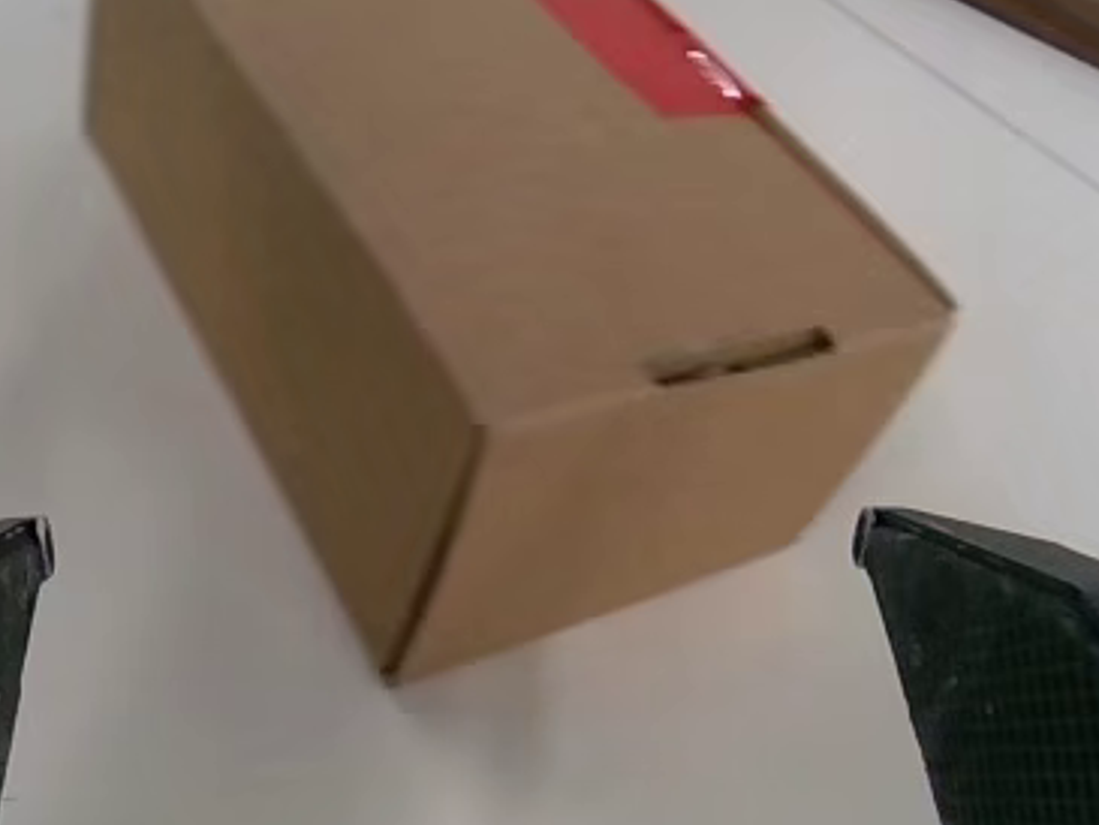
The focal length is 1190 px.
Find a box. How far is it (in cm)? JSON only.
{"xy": [558, 338], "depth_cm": 16.3}
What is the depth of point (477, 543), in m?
0.167
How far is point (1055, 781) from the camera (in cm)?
7.4
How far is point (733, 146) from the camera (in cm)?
21.8
